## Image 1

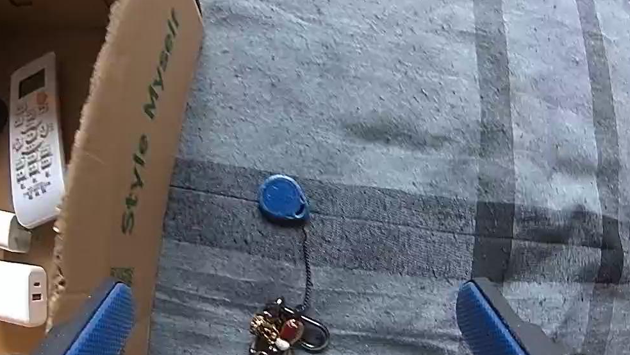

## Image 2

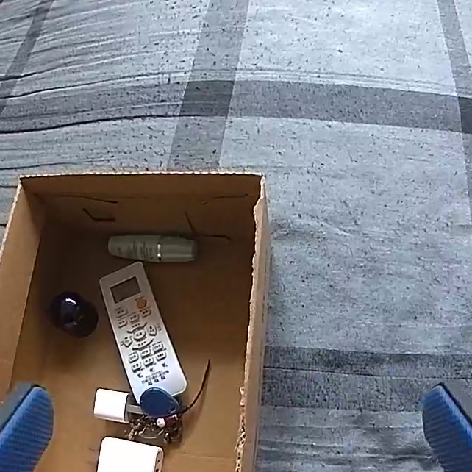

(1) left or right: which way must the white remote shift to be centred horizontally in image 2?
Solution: right
